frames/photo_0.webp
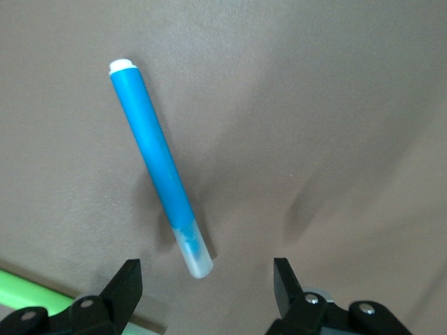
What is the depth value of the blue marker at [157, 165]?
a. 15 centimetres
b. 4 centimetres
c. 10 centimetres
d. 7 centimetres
a
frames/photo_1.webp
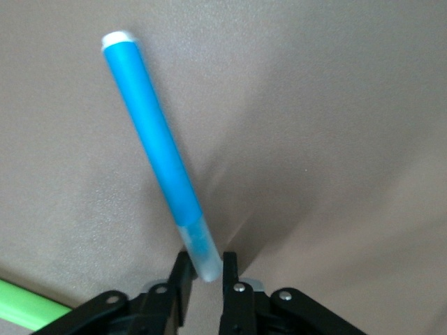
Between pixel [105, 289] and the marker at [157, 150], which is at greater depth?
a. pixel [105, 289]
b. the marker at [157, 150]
a
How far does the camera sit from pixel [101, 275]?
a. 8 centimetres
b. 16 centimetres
b
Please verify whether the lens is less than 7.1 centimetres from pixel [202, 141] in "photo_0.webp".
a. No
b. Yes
a
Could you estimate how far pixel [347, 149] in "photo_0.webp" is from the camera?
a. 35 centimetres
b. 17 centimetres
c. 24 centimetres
b
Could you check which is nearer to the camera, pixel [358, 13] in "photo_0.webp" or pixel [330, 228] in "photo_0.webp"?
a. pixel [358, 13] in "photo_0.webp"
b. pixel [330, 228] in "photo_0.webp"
a
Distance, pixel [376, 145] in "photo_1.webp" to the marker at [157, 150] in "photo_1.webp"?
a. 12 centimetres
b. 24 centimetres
a
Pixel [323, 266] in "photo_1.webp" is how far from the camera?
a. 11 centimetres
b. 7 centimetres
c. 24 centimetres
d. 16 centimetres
d
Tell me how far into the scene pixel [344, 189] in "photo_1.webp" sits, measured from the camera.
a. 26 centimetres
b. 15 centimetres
b
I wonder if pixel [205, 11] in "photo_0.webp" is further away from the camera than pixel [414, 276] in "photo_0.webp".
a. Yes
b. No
b
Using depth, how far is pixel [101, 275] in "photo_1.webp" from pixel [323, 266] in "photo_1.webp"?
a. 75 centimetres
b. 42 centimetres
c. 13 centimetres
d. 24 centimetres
c
